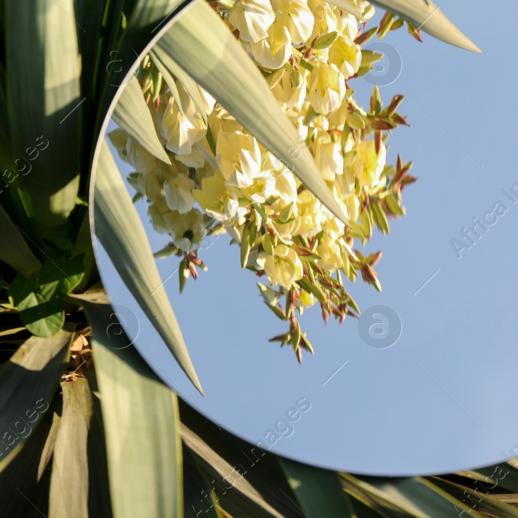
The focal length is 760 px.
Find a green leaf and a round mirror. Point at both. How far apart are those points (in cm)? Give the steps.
Green leaf: pixel (134, 257), depth ≈ 51.9 cm
Round mirror: pixel (430, 194), depth ≈ 56.0 cm
Gap in the image plane ≈ 21.5 cm
Depth gap = 56.0 - 51.9 = 4.1 cm
Total distance = √(gap in the image plane² + depth gap²) = √(21.5² + 4.1²) = 21.9 cm
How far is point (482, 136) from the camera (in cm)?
56.1
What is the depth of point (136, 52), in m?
0.497
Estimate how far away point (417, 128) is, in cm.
55.6
